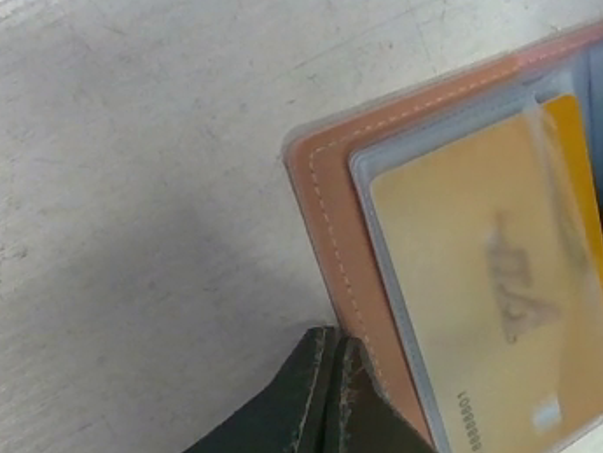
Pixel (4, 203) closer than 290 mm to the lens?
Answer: yes
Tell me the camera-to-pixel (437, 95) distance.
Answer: approx. 150 mm
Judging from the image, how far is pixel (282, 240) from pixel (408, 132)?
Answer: approx. 35 mm
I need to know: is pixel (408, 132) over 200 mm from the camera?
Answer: no
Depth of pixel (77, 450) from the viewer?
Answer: approx. 136 mm
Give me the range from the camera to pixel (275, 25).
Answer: approx. 135 mm
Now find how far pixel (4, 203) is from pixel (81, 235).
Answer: approx. 14 mm
